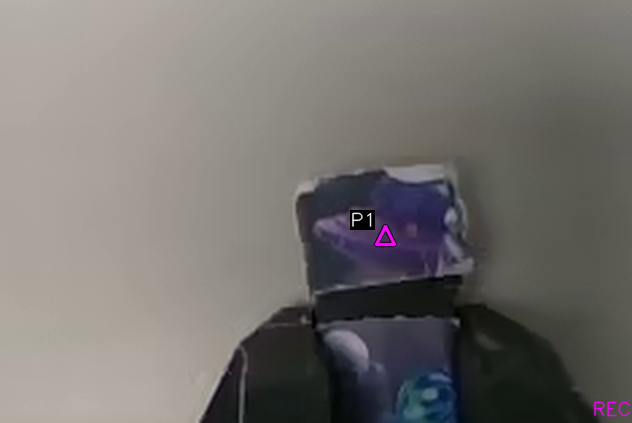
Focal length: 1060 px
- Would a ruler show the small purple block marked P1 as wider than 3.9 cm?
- no
